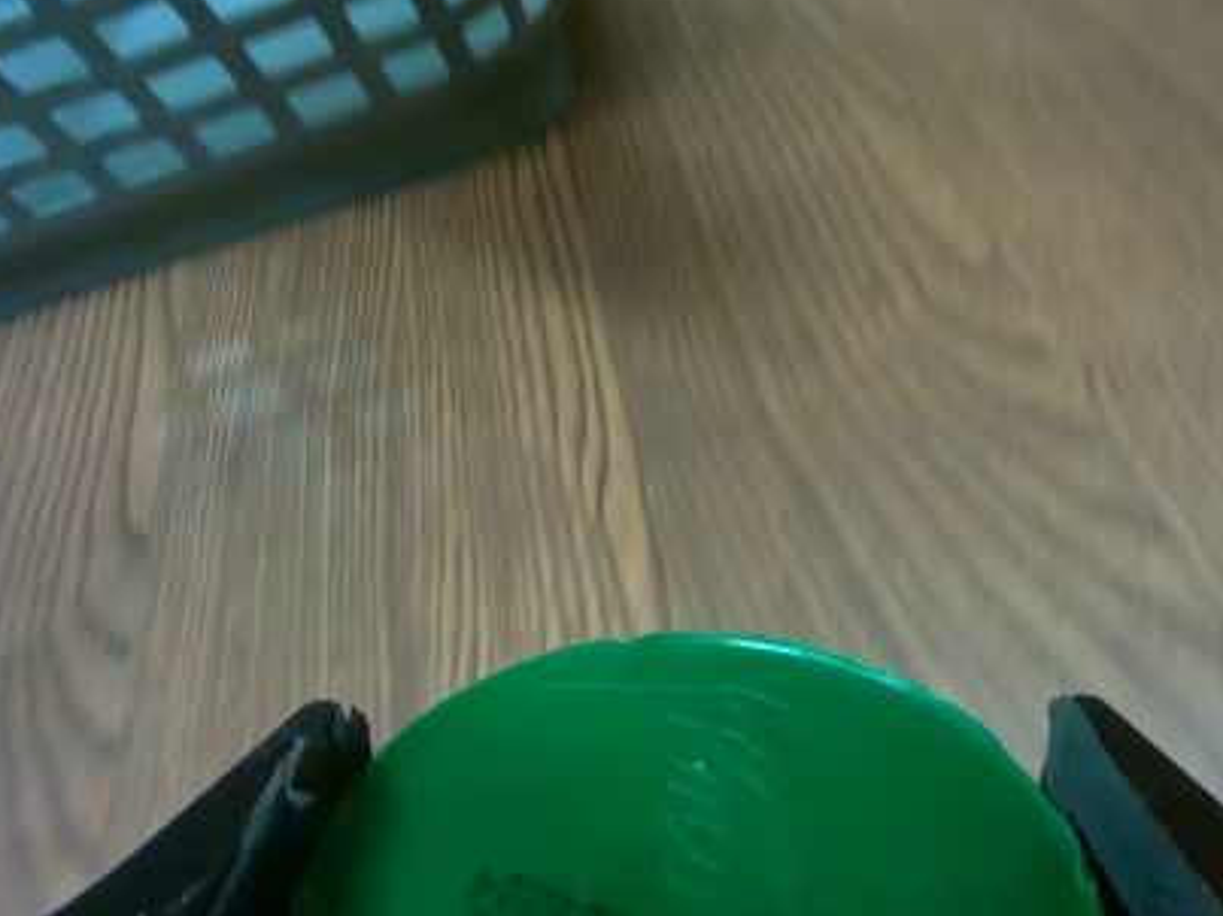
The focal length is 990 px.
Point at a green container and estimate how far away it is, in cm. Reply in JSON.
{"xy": [669, 790], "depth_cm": 7.9}
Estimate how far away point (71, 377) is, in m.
0.376
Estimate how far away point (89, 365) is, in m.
0.377
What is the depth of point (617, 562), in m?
0.269
